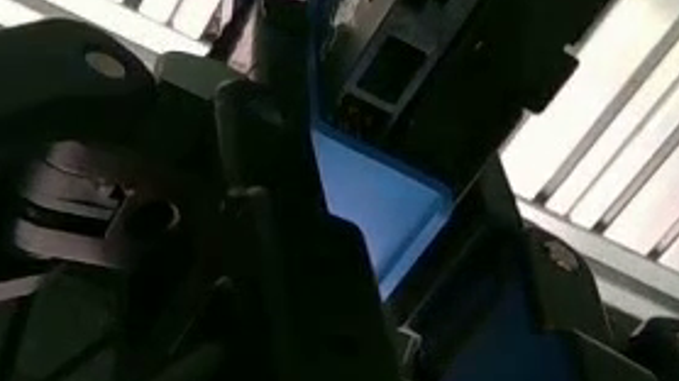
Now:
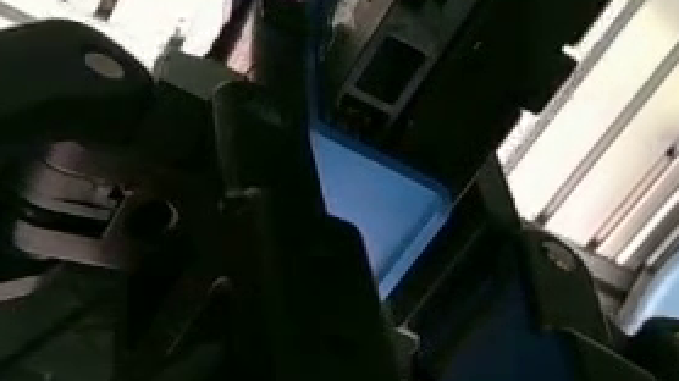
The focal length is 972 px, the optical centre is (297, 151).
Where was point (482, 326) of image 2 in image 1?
on the gripper
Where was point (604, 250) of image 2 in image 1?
out of view
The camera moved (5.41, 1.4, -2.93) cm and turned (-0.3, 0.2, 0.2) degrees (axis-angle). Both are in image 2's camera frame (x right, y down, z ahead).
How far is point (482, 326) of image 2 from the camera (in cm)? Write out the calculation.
Match in image 1: it moves with the camera, so can't triangulate
Depth ≈ 12.6 cm
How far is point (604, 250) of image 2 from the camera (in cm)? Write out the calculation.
Match in image 1: out of view, so can't triangulate
Depth ≈ 58.6 cm
